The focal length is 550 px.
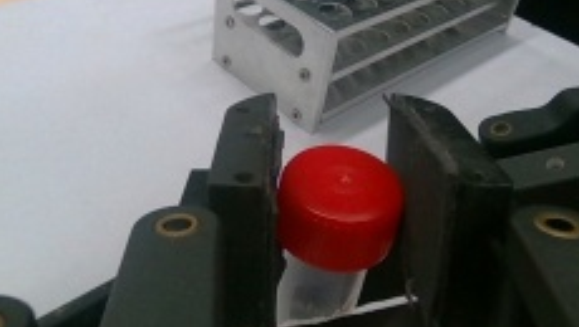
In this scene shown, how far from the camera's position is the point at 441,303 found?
8.2cm

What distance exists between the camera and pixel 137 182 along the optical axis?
11.50 inches

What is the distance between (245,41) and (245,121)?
0.262 m

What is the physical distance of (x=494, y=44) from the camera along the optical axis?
0.456 meters

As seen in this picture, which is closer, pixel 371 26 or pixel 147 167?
pixel 147 167

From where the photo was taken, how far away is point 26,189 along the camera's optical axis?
0.278 meters

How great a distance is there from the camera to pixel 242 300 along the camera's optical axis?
8.4 cm

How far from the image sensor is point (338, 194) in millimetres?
97

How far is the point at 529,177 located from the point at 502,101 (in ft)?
0.954

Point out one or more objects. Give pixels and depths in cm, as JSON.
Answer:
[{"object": "red cap", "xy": [343, 207], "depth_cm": 9.5}]

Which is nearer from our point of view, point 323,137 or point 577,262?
point 577,262

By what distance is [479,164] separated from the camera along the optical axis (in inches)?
3.21

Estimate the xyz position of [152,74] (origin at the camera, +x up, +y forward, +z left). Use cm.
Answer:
(6.1, 36.6, 9.3)

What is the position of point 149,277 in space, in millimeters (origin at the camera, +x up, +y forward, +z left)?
(-13, 62, 16)

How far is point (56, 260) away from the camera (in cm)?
25.0

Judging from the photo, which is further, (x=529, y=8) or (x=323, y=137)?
(x=529, y=8)

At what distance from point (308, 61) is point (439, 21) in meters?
0.117

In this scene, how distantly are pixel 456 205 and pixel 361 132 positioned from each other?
27.3 centimetres
